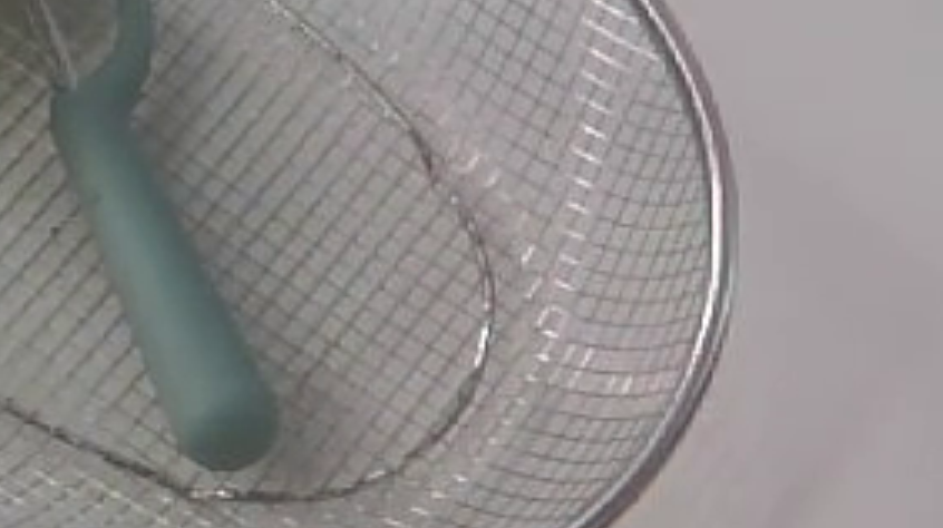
What length does the peeler handle at column 215, row 399 have? Use a full sentence.
At full length, the peeler handle at column 215, row 399 measures close to 10.0cm.
Where along the depth axis is the peeler handle at column 215, row 399, counting from the camera? Use a full sentence.
The z-distance from the camera to the peeler handle at column 215, row 399 is 37.5cm.
I'd like to know the width of the peeler handle at column 215, row 399. Use a full sentence.
The breadth of the peeler handle at column 215, row 399 is about 1.9cm.
